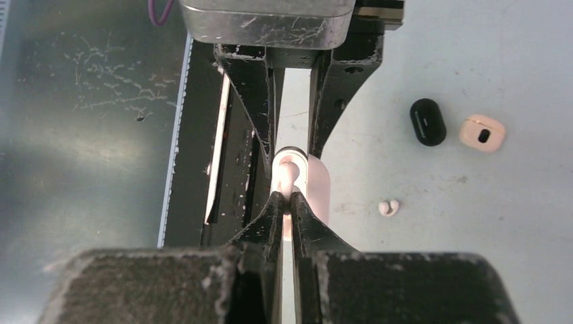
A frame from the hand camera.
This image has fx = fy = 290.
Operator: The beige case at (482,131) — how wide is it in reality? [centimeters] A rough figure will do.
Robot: about 5 centimeters
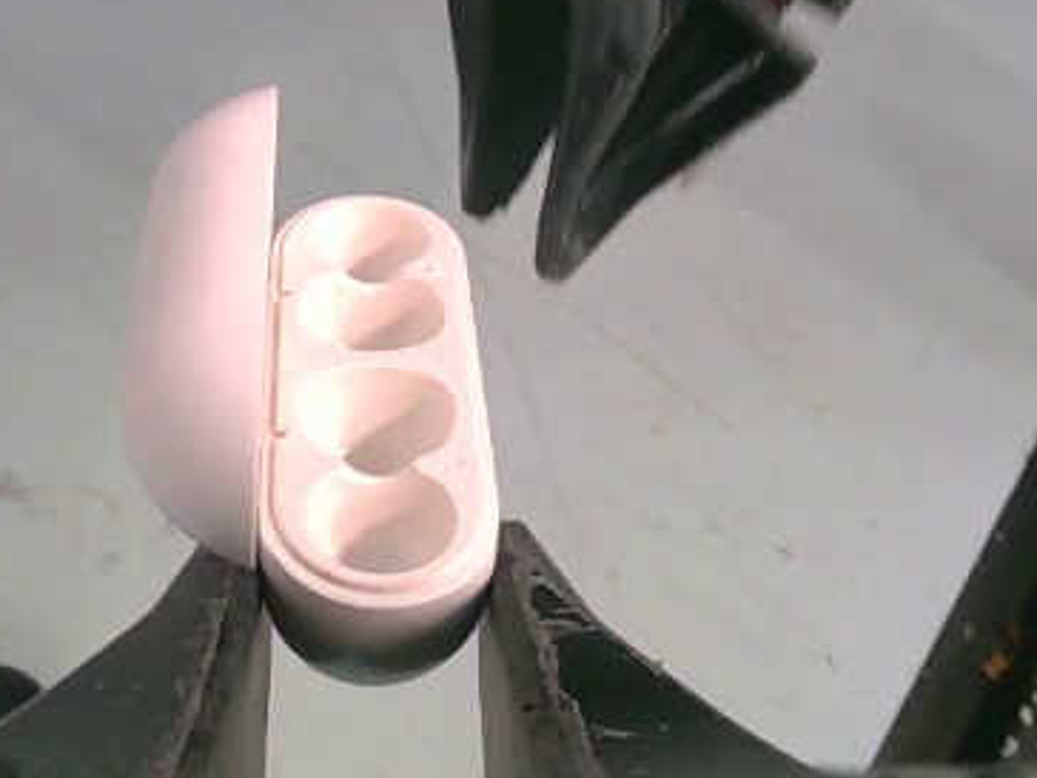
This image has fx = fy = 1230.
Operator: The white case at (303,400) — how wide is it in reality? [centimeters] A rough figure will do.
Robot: about 4 centimeters
